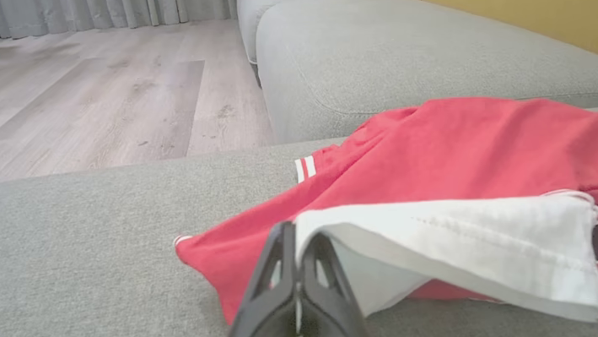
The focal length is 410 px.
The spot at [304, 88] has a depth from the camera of 26.4 inches.
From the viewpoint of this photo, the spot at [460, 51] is 26.7 inches away.
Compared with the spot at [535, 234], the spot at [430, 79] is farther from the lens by 18.3 inches.
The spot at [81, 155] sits 49.1 inches from the camera.
